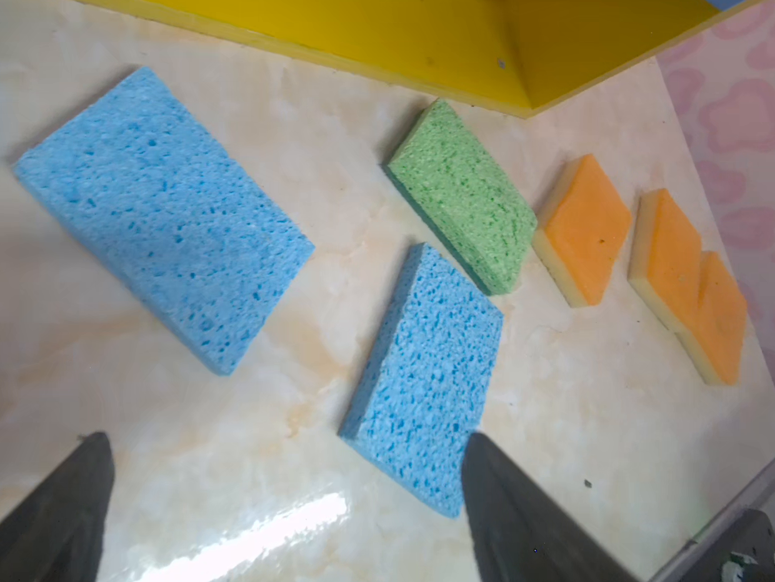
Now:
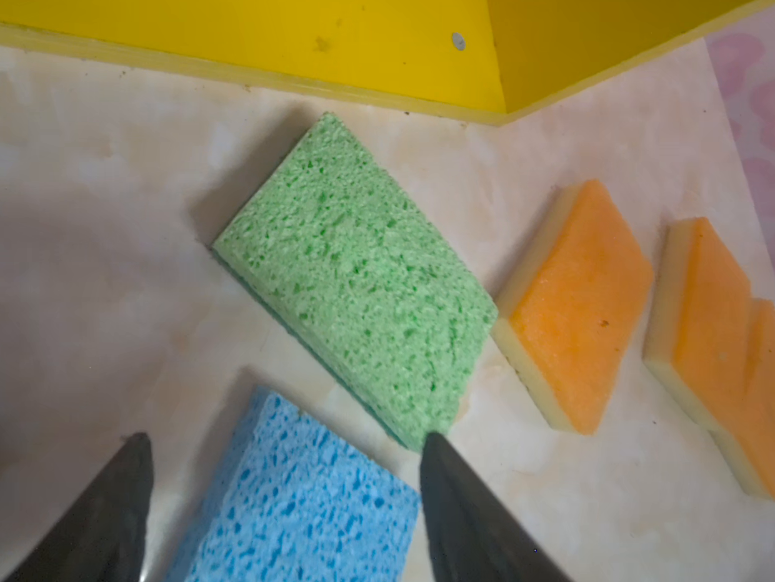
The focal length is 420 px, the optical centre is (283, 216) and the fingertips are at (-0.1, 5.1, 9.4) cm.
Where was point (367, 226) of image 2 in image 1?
[466, 160]
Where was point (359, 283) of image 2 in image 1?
[465, 190]
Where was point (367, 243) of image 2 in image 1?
[466, 170]
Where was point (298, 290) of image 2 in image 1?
[436, 188]
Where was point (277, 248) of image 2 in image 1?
[425, 165]
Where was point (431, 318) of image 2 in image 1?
[502, 217]
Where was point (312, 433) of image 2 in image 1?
[447, 267]
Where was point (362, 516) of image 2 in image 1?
[475, 315]
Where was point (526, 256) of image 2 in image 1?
[549, 198]
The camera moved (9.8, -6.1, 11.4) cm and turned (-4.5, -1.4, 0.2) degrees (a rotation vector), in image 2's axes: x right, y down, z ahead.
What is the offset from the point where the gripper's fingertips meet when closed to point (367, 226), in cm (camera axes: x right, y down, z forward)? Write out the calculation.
Same point in image 1: (466, 160)
Lens distortion: small
With the camera's turn undone = (466, 160) rotated by (4.5, 1.4, -0.2) degrees = (481, 124)
Disparity in x = 481 − 367 = 114 px
Pixels from centre = 481 − 283 = 198 px
Depth = (focal length × move right − pixels from centre × move ahead) ÷ disparity = (420 × 9.8 − 198 × 11.4) ÷ 114 = (4116 − 2257.2) ÷ 114 = 1858.8 ÷ 114 = 16.3 cm
Right of the camera = (x − centre x) × depth ÷ focal length = (367 − 283) × 16.3 ÷ 420 = 3.3 cm
Down from the camera = (y − centre y) × depth ÷ focal length = (226 − 216) × 16.3 ÷ 420 = 0.4 cm
From the fingertips = (right, down, depth) − fingertips = (3.3, 0.4, 16.3) − (-0.1, 5.1, 9.4) = (3.4, -4.7, 6.9) cm
Is that point where the fingertips would close? no
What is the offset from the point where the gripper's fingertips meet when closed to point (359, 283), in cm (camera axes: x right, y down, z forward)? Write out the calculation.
Same point in image 1: (465, 190)
Lens distortion: small
With the camera's turn undone = (465, 190) rotated by (4.5, 1.4, -0.2) degrees = (479, 156)
Disparity in y = 156 − 283 = -127 px
Pixels from centre = 156 − 216 = -60 px
Depth = (focal length × move down − pixels from centre × move ahead) ÷ disparity = (420 × (-6.1) − (-60) × 11.4) ÷ (-127) = (-2562 − (-684)) ÷ (-127) = -1878 ÷ (-127) = 14.8 cm
Right of the camera ≈ 2.7 cm
Down from the camera ≈ 2.2 cm
From the fingertips = (right, down, depth) − fingertips = (2.7, 2.2, 14.8) − (-0.1, 5.1, 9.4) = (2.8, -2.9, 5.4) cm
Is that point where the fingertips would close? no
